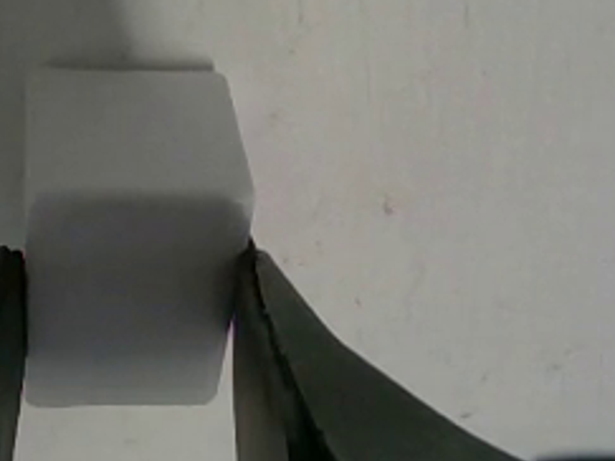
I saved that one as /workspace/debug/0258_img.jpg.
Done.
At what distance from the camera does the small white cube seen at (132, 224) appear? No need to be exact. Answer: 13 centimetres
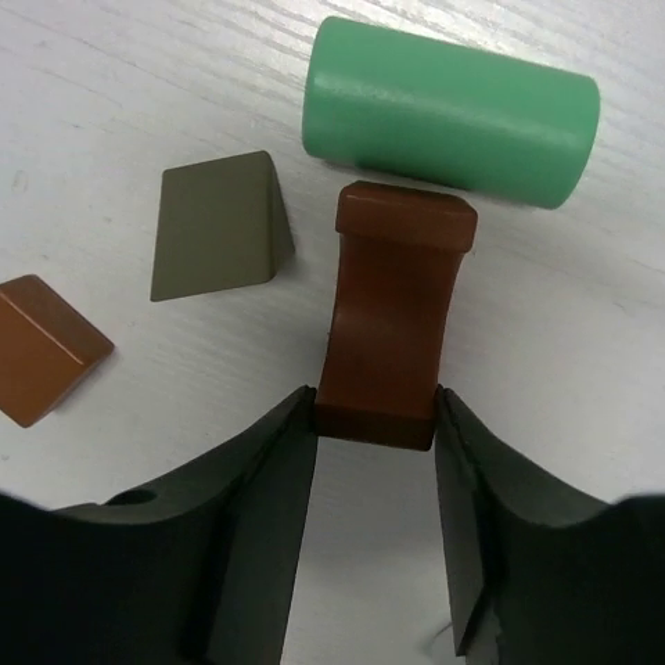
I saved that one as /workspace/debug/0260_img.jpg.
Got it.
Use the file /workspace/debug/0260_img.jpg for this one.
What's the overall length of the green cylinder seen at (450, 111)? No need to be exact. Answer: 6 centimetres
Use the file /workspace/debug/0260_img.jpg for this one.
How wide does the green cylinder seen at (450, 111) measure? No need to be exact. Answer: 3 centimetres
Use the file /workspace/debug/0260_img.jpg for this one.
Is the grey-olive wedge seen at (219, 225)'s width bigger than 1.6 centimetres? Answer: Yes
